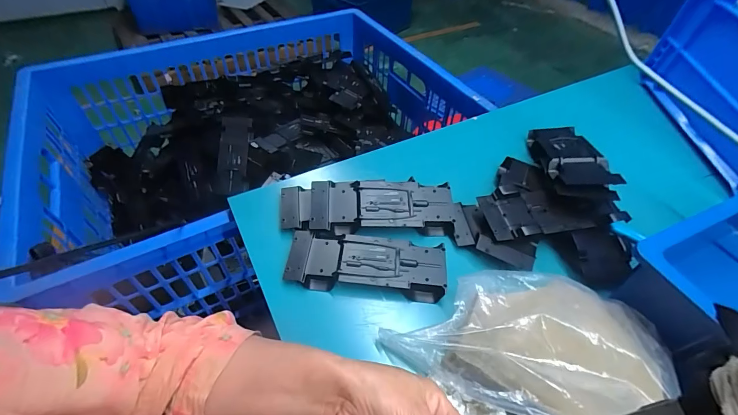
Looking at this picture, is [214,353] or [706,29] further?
[706,29]

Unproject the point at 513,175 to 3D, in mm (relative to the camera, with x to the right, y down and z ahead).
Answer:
(221, -50, 538)

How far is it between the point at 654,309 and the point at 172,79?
3.386ft

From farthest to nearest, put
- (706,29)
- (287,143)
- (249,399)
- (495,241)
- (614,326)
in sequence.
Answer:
(287,143)
(706,29)
(495,241)
(614,326)
(249,399)

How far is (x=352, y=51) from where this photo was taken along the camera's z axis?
1052 mm

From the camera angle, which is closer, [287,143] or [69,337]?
[69,337]

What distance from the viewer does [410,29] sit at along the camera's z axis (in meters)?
2.340

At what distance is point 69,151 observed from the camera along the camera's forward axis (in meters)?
0.756

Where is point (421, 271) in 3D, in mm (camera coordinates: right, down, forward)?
(63, 77, 424)

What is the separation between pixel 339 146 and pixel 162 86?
0.466m

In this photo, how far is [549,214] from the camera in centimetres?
47.6

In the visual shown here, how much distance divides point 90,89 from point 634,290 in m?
1.107

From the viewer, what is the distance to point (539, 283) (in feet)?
1.318

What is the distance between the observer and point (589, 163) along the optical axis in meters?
0.484

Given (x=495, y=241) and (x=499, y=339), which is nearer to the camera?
(x=499, y=339)

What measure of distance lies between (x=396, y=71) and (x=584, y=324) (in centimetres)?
77.5

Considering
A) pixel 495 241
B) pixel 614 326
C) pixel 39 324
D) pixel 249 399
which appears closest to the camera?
pixel 39 324

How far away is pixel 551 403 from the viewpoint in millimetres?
317

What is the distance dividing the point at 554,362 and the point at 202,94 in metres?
0.952

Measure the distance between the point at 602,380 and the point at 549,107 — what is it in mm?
562

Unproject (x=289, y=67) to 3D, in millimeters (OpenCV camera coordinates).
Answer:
(-218, -385, 965)

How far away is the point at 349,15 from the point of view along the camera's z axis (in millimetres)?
969

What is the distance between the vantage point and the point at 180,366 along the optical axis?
29.3 centimetres
